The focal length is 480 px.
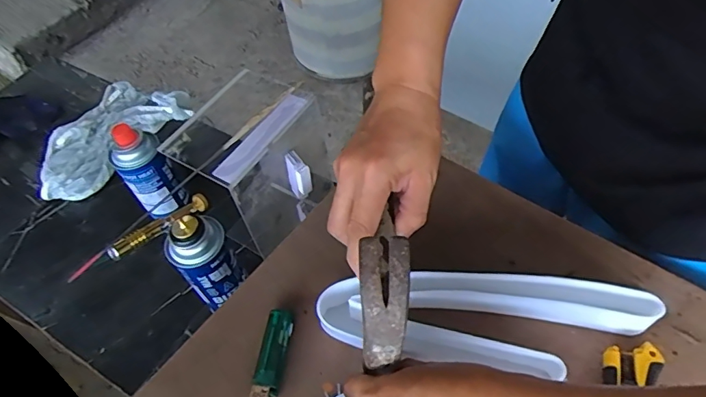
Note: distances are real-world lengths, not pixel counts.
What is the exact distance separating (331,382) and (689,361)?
0.300m

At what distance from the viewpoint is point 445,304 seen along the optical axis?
43.8cm

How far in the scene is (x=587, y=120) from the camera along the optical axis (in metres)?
0.472

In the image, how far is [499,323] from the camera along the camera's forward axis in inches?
17.09

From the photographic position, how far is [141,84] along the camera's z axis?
5.968 ft

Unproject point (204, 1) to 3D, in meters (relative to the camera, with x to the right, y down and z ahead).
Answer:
(-0.647, -0.858, 2.097)

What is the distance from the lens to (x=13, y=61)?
5.971 ft

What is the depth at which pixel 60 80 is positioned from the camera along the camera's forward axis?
38.06 inches

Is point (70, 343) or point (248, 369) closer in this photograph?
point (248, 369)

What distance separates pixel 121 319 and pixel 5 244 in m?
0.260

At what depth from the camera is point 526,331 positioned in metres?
0.431

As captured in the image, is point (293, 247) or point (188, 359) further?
point (293, 247)

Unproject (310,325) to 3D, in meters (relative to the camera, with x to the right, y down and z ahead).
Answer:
(-0.039, 0.118, 0.447)

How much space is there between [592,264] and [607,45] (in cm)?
19.8

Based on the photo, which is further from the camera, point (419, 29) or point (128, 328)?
point (128, 328)

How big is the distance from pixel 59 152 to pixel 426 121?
0.678 metres

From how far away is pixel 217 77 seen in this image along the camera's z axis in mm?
1818

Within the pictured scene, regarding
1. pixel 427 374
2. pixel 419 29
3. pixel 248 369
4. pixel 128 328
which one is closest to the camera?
pixel 427 374

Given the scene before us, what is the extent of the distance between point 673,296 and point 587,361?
0.346 ft

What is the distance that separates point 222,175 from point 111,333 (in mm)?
308

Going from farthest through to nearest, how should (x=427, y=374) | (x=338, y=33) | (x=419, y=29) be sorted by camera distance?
(x=338, y=33)
(x=419, y=29)
(x=427, y=374)

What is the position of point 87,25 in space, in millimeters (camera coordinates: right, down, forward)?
(-1076, -701, 1957)

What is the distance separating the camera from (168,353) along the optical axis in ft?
2.106
